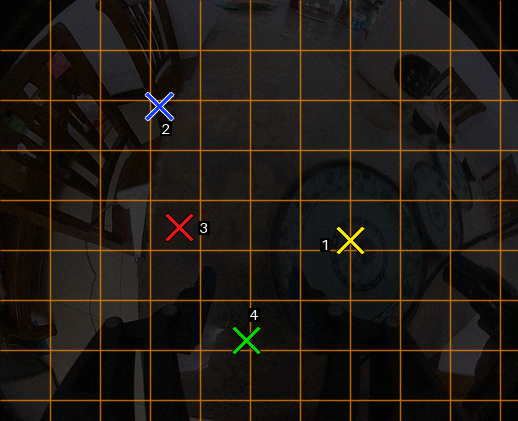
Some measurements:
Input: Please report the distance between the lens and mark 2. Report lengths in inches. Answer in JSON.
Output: {"result_in": 26.7}
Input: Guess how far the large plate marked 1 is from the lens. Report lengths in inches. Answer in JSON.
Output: {"result_in": 6.2}
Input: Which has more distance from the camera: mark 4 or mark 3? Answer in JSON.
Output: {"result": "mark 3"}
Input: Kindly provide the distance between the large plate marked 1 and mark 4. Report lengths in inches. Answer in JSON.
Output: {"result_in": 4.7}
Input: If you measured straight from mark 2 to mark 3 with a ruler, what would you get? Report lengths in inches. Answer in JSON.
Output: {"result_in": 31.3}
